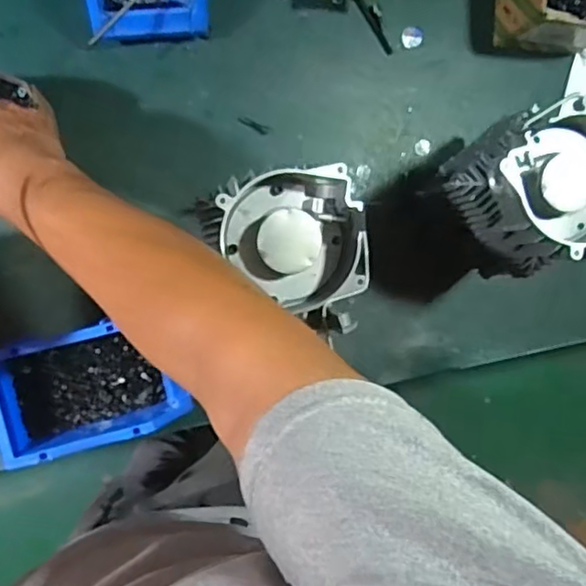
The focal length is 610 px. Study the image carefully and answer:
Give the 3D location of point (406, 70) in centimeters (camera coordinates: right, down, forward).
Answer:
(12.7, -25.1, 69.2)

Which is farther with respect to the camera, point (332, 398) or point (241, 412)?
point (241, 412)

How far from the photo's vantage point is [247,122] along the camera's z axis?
2.177 ft

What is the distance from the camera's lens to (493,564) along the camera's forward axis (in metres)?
0.191

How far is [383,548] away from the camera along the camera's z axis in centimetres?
20.7

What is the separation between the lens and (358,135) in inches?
26.75

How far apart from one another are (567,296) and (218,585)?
2.004 feet

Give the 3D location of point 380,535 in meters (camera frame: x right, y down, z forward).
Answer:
(0.030, 0.084, 0.211)

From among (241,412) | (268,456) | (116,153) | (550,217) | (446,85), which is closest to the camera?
(268,456)

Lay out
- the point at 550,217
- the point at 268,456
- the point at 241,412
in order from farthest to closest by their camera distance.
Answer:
the point at 550,217 → the point at 241,412 → the point at 268,456

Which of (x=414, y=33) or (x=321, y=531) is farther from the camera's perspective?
(x=414, y=33)

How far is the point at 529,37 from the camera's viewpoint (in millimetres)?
662

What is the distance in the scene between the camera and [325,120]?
2.215 feet

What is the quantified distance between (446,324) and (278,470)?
510 millimetres

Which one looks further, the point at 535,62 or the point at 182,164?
the point at 535,62

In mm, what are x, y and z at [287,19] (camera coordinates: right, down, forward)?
(-6, -299, 666)

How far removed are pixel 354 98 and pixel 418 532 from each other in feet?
1.842

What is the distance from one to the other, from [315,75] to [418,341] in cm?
32.5

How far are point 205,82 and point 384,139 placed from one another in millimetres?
207

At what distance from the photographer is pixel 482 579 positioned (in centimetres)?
19.1

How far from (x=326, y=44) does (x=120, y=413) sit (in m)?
0.459

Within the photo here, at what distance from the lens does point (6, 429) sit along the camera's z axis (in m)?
0.562

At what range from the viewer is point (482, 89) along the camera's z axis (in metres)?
0.723
